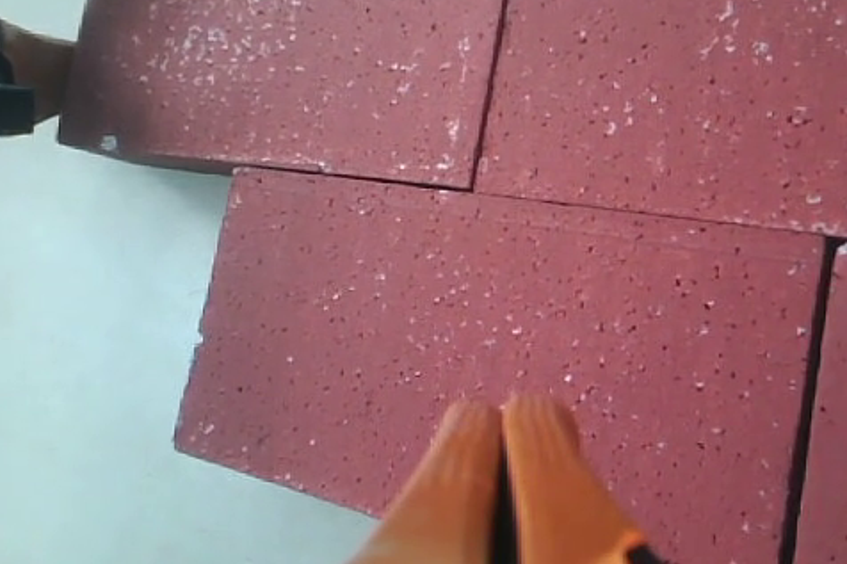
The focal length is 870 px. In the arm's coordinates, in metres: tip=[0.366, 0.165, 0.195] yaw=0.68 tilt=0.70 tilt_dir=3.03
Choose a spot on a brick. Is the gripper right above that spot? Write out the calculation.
Brick: at (826, 47)
Going straight down, the gripper lands at: (775, 402)
Offset right in the picture ≈ 0.016 m
Offset up in the picture ≈ 0.108 m
Picture right, in the arm's axes = (cos(yaw), sin(yaw)) = (cos(0.68), sin(0.68)) = (0.778, 0.629)
Picture up, in the arm's axes = (-sin(yaw), cos(yaw)) = (-0.629, 0.778)
Move = offset right × picture right + offset up × picture up = 0.016 × (0.778, 0.629) + 0.108 × (-0.629, 0.778) = (-0.055, 0.094) m
Goal = tip + move = (0.366, 0.165) + (-0.055, 0.094) = (0.311, 0.259) m
Distance to move = √((-0.055)² + 0.094²) = 0.109 m
Lined up (within 0.02 m)? 0.109 ≥ 0.02, so no
